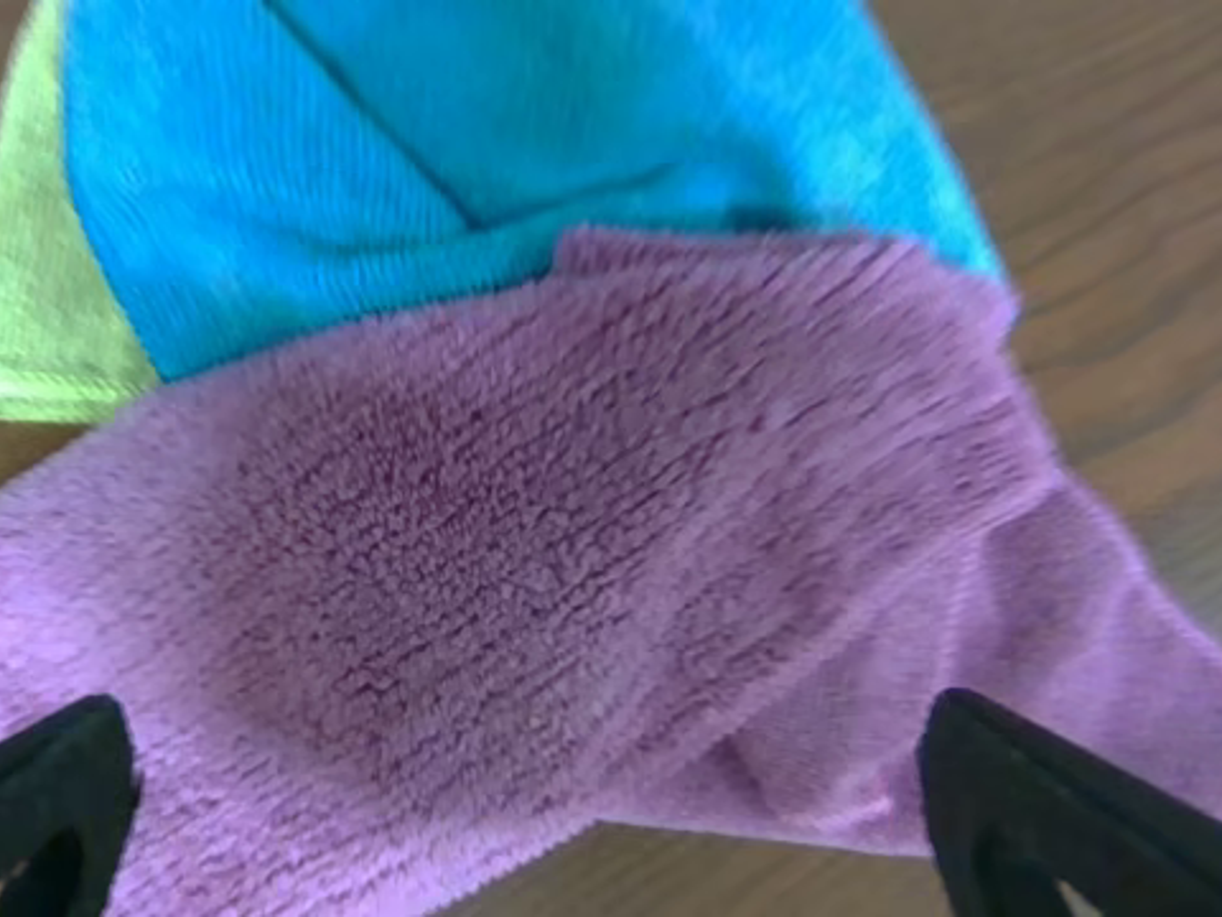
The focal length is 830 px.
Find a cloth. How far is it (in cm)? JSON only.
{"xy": [344, 156], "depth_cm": 14.0}
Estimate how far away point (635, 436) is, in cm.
13.0
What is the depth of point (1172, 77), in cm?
23.7
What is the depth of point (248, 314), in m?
0.147
